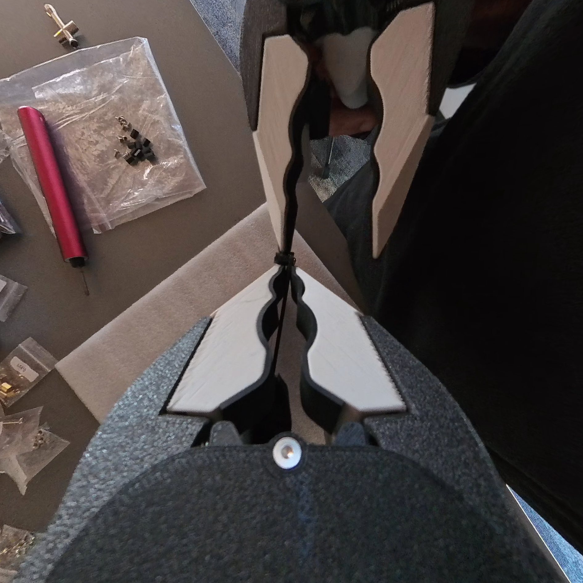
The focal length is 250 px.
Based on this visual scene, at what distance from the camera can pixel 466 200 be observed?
16.3 centimetres

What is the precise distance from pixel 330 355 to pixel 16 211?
366 mm

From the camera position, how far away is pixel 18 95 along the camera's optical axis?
0.869 ft

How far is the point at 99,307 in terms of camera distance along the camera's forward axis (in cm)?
26.0

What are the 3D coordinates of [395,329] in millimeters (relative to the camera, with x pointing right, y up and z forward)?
(100, -37, 238)

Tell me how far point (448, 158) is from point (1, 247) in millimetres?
424

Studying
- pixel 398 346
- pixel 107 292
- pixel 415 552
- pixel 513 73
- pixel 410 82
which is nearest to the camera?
pixel 415 552

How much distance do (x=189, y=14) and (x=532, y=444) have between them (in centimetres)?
49.2

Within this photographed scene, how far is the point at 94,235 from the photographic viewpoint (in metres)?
0.263

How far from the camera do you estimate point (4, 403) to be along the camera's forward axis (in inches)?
9.81

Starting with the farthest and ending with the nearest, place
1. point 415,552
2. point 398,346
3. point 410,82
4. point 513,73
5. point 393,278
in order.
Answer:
1. point 393,278
2. point 513,73
3. point 410,82
4. point 398,346
5. point 415,552

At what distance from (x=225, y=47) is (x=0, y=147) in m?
1.620

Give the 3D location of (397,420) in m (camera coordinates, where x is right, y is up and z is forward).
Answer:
(0.026, -0.032, 0.062)

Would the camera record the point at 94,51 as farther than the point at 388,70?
Yes

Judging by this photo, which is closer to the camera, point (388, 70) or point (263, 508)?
point (263, 508)

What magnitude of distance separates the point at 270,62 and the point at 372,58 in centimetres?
4.8

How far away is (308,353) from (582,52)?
0.600ft

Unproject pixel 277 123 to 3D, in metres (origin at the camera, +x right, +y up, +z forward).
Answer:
(-0.007, 0.083, 0.124)

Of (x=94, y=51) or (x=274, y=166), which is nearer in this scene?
(x=274, y=166)

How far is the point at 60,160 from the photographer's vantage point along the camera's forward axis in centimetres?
26.4

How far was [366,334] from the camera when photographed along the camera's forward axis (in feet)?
0.285

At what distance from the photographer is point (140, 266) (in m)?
0.263

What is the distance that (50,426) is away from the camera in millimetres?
251
